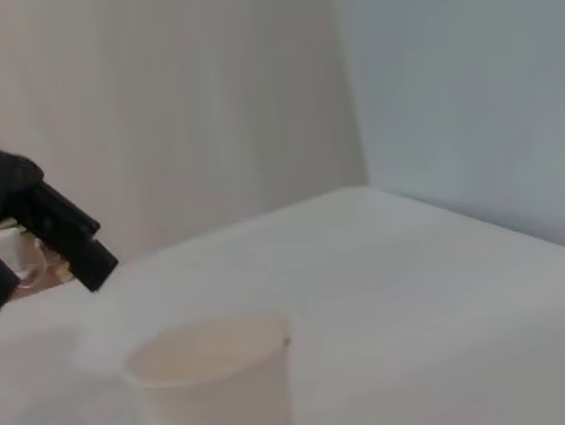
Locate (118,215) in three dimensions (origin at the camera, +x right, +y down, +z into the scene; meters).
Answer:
(-0.322, 0.004, 2.112)

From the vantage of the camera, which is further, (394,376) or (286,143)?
(286,143)

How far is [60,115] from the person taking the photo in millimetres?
2276

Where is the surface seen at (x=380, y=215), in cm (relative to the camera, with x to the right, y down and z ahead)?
(7.8, 0.2, 82.1)

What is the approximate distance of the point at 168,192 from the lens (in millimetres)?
1797

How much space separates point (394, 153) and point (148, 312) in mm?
244

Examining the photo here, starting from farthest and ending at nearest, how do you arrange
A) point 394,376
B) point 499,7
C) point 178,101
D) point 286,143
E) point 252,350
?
point 178,101 > point 286,143 > point 499,7 > point 394,376 > point 252,350

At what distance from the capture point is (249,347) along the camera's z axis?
0.47 meters

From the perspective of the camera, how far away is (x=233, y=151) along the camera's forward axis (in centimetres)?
148.9

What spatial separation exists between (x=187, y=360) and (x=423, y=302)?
21.3 cm

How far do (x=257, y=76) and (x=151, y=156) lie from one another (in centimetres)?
51.7

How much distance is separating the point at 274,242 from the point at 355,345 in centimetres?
21.8

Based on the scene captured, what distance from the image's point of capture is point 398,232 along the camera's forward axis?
2.538 feet

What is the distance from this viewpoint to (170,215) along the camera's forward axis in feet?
5.99

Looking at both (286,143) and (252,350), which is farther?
(286,143)

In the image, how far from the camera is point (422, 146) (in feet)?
2.63

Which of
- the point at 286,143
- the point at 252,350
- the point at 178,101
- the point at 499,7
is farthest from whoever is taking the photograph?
the point at 178,101

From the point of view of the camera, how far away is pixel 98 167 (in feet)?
7.00

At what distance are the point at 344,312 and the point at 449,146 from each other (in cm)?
18.0

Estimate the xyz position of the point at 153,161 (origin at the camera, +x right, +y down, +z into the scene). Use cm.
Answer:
(-22.1, -8.8, 181.5)

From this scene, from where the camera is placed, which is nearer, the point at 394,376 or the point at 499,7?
the point at 394,376

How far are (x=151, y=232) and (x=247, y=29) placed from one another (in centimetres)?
70.0

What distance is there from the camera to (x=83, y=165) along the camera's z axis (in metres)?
2.24
